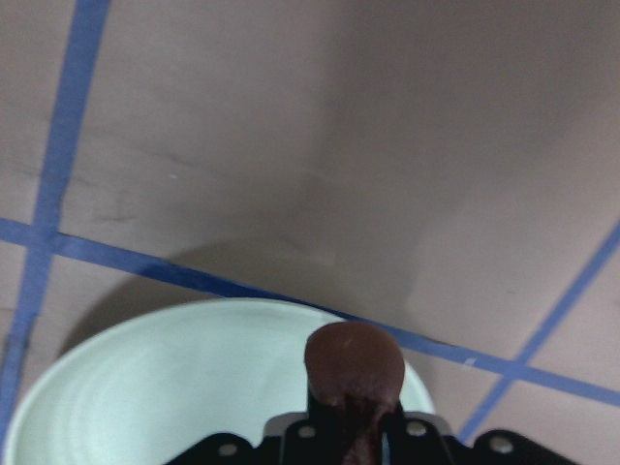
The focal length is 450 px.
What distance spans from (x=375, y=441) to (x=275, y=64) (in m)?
0.129

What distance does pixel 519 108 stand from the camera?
0.599 feet

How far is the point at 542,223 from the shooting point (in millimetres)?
208

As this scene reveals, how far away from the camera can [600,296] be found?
0.231 metres

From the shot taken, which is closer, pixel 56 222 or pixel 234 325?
pixel 56 222

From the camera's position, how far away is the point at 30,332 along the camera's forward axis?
0.644ft

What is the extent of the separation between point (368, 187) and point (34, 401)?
0.547 ft

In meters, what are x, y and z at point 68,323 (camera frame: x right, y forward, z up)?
(-0.108, 0.197, -0.040)

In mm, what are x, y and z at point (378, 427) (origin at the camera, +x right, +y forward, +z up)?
(18, 125, -55)

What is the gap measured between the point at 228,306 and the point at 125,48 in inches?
4.32

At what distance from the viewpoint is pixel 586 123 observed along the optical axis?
0.189m

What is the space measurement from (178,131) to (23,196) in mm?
66

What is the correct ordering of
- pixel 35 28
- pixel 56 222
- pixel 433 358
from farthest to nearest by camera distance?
pixel 433 358 > pixel 56 222 > pixel 35 28

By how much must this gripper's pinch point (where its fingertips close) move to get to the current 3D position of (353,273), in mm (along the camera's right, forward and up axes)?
(6, 45, 39)

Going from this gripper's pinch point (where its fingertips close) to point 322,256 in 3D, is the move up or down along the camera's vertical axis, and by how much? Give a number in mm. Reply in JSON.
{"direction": "up", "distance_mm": 48}

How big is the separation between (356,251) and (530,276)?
0.295 ft

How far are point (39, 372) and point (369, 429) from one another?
16.4cm

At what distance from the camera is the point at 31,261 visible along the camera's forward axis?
183 mm

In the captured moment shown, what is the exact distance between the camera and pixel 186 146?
17.2 centimetres

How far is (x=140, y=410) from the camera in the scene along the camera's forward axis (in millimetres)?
217

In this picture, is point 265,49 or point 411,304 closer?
point 265,49

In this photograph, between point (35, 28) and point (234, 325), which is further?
point (234, 325)

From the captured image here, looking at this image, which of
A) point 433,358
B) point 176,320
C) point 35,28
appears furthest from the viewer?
point 433,358

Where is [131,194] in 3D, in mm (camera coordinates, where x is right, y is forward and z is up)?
(-72, 177, 15)

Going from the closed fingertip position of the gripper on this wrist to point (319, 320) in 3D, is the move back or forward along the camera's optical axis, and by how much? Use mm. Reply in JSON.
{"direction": "forward", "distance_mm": 48}

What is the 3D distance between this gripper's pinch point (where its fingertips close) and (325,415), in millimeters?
38

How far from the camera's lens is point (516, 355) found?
241 mm
